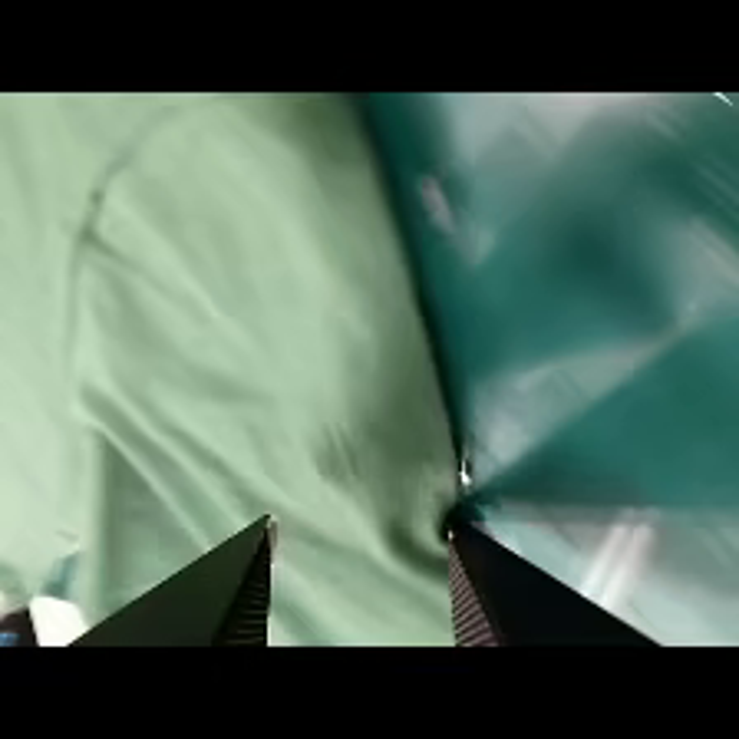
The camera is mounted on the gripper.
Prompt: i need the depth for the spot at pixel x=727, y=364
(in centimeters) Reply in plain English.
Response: The depth is 10.9 cm.

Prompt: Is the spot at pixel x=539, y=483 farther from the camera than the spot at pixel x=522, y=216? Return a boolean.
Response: true

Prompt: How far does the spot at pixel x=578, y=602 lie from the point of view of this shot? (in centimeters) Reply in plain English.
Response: I'd estimate 11.8 cm.

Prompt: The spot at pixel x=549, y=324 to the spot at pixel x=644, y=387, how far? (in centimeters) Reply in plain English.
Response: 1.8 cm

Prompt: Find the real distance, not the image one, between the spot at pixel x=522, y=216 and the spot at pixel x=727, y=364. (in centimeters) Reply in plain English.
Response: Looks like 3.6 cm.

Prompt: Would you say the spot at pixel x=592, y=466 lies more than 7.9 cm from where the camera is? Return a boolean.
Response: true

